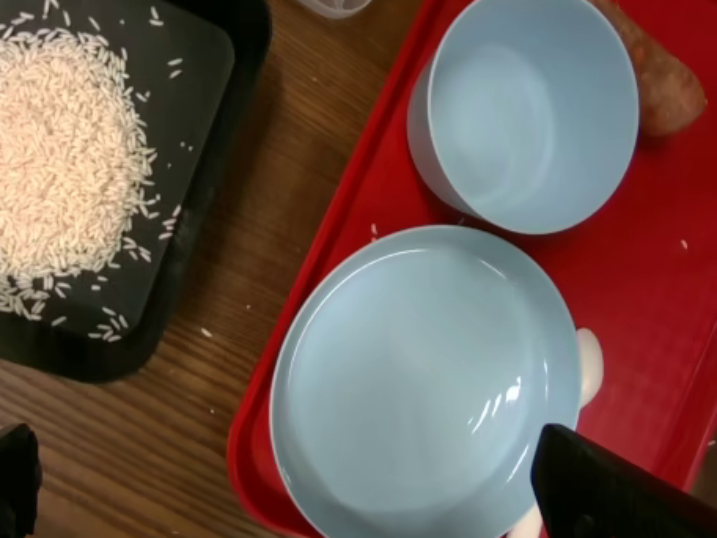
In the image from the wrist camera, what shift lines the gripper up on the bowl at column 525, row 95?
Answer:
13.6cm to the right; 3.4cm up
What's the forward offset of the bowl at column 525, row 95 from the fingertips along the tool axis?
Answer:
23.6cm
